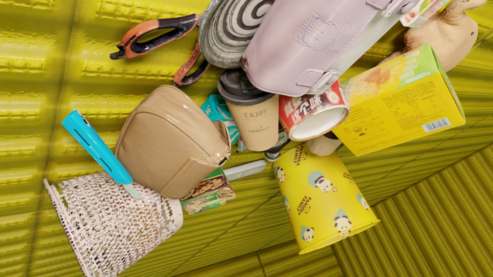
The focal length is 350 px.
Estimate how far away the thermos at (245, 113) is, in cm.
53.6
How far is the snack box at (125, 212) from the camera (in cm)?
85.8
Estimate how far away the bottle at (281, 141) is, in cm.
79.7
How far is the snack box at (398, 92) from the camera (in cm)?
64.7
